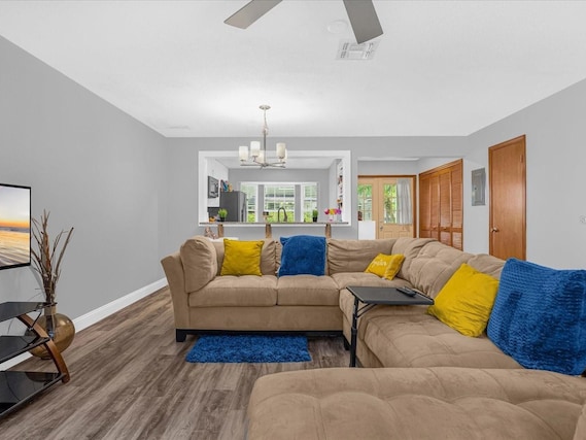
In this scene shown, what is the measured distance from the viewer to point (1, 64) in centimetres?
264

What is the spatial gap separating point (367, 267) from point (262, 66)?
7.97 ft

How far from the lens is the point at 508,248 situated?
4.92 meters

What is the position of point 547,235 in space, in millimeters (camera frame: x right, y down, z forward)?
(3055, 186, 4136)

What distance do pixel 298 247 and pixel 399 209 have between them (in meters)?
5.43

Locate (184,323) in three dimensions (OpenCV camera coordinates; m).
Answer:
(-1.01, 0.96, 3.18)

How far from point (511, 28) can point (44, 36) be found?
3.63m

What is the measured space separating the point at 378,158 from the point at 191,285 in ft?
13.7

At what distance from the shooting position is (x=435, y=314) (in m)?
2.25

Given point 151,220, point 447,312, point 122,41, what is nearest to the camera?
point 447,312

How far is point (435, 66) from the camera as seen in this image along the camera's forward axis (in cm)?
329

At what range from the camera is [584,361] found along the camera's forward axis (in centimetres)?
145

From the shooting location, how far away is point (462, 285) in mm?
2107

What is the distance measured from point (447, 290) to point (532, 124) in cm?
342

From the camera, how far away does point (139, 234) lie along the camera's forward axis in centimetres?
487

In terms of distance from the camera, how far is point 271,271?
3.89 metres

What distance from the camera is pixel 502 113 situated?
4.78 metres

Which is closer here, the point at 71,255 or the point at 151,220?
the point at 71,255

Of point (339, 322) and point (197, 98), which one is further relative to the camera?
point (197, 98)

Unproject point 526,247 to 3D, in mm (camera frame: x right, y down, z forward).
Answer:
(3061, 365, 4507)

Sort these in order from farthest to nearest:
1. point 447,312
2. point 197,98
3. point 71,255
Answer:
point 197,98
point 71,255
point 447,312

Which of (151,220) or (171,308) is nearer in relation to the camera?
(171,308)

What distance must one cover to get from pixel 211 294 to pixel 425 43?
9.41 feet
